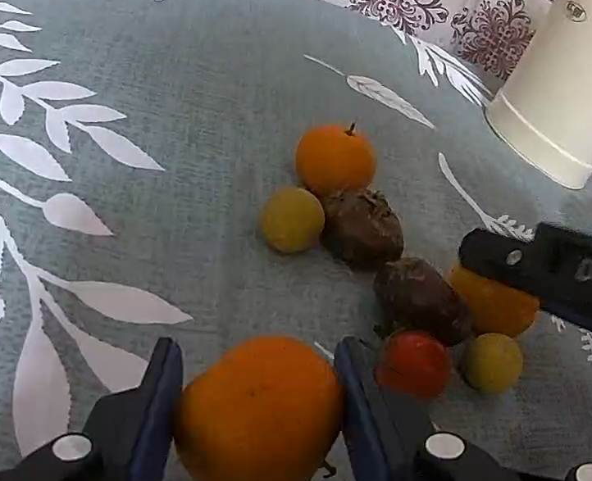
How much distance separates the camera from the spot at (93, 279), in centimeters? Leave out the unit.
=> 16.3
Can you measure the spot at (93, 279) to the spot at (71, 103), in centimeters? Leave out the unit.
=> 11.2
checking depth order, the spot at (456, 283) or the spot at (300, 70) nearer the camera?
=> spot at (456, 283)
